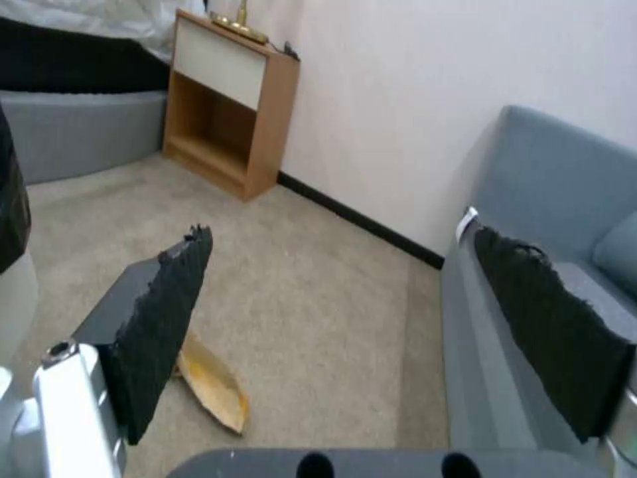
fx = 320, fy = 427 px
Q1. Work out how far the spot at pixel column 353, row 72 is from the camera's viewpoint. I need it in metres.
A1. 1.372

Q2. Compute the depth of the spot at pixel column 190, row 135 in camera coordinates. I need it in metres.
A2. 1.424

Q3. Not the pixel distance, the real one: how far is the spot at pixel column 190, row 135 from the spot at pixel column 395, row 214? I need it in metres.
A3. 0.946

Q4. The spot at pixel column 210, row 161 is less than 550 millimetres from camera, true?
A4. no

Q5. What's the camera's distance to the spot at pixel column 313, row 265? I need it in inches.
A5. 43.4

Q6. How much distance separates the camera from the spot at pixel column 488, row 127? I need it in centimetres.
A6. 126.4

